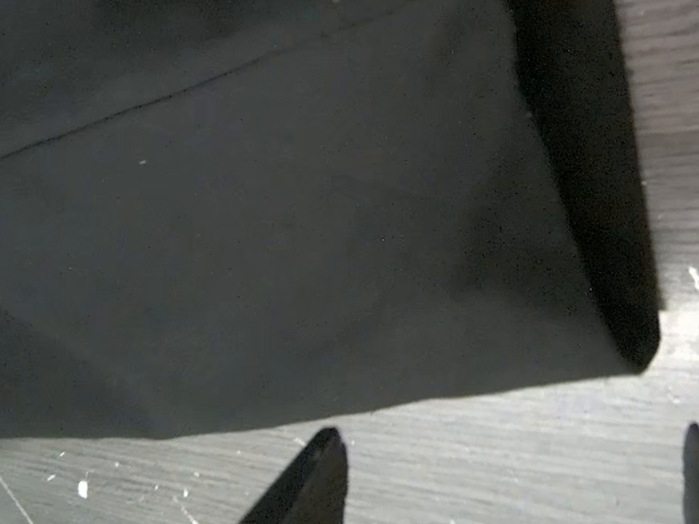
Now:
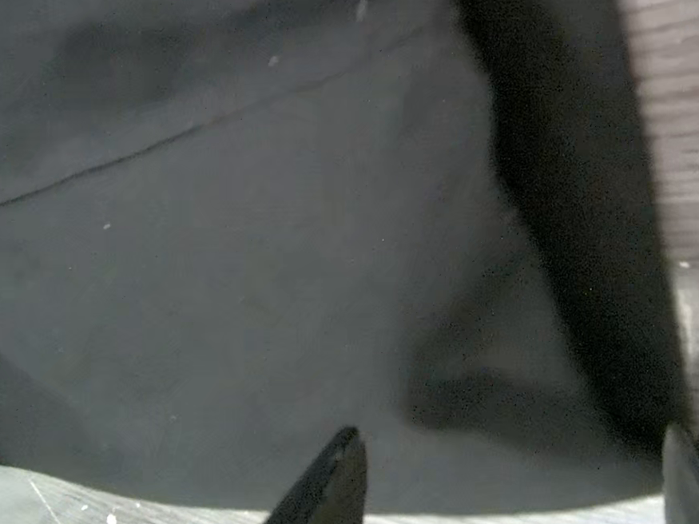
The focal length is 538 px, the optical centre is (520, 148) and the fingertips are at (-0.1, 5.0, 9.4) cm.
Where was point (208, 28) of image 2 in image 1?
out of view
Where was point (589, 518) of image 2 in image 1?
[564, 400]
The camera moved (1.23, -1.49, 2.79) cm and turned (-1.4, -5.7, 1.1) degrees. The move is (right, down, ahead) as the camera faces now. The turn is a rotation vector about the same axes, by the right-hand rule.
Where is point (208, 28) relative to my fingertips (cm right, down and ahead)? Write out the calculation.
Same point in image 1: out of view, so can't triangulate
Estimated depth ≈ 9.6 cm
Right of the camera = (x − centre x) × depth ÷ focal length = (208 − 520) × 9.6 ÷ 538 = -5.6 cm
Down from the camera = (y − centre y) × depth ÷ focal length = (28 − 148) × 9.6 ÷ 538 = -2.1 cm
Offset = (right, down, depth) − fingertips = (-5.6, -2.1, 9.6) − (-0.1, 5.0, 9.4) = (-5.5, -7.1, 0.2) cm
Would closing now pinch that exact spot? no
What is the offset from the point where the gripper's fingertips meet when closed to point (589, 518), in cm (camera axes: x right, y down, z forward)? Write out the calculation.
Same point in image 1: (564, 400)
Lens distortion: small
Corrected for the turn = (564, 400) rotated by (1.4, 5.7, -1.1) degrees = (622, 386)
Shift in y = 386 − 518 = -132 px
Pixels from centre = 386 − 148 = 238 px
Depth = (focal length × move down − pixels from centre × move ahead) ÷ shift = (538 × (-1.49) − 238 × 2.79) ÷ (-132) = (-801.62 − 664.02) ÷ (-132) = -1465.64 ÷ (-132) = 11.1 cm
Right of the camera ≈ 1.4 cm
Down from the camera ≈ 7.2 cm
Offset = (right, down, depth) − fingertips = (1.4, 7.2, 11.1) − (-0.1, 5.0, 9.4) = (1.5, 2.2, 1.7) cm
Would closing now pinch that exact spot? no
